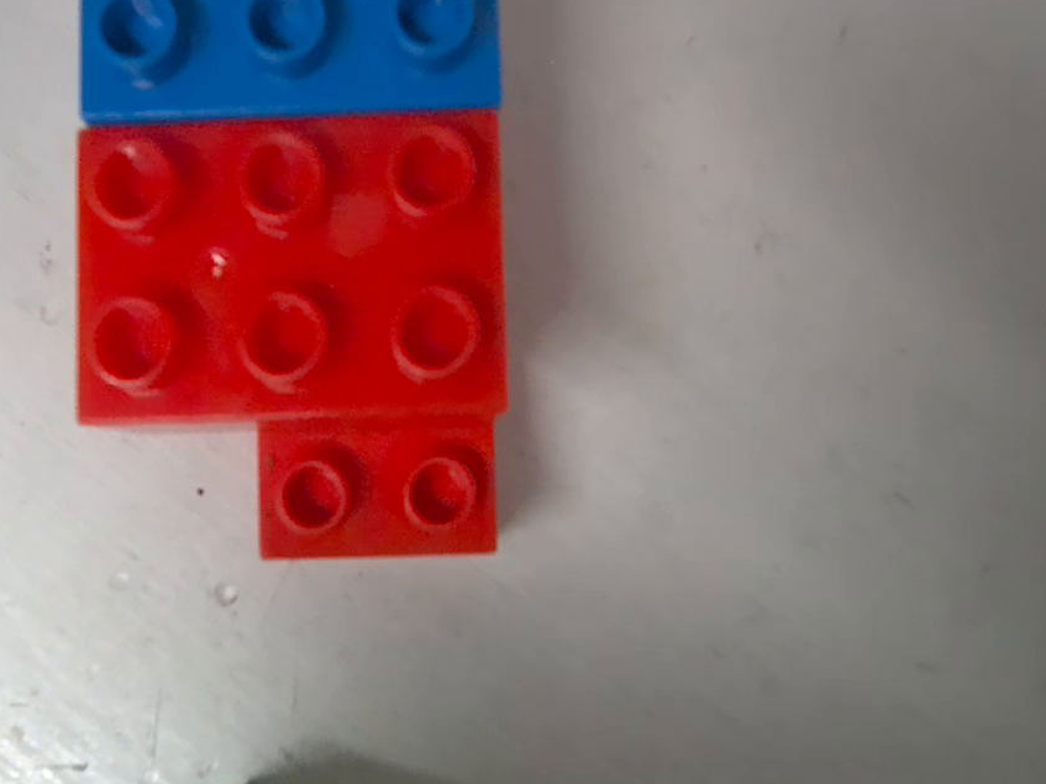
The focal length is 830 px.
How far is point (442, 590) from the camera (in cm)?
12.1
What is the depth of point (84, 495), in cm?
12.0
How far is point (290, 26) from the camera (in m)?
0.094
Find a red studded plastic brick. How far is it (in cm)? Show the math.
Position in the image: (294, 248)
Edge pixels: (79, 273), (502, 273)
Apparent span = 502 - 79 = 423 px
Physical span ~ 4.9 cm
Distance from the camera = focal length * physical span / apparent span = 830 * 4.9 / 423 = 9.6 cm
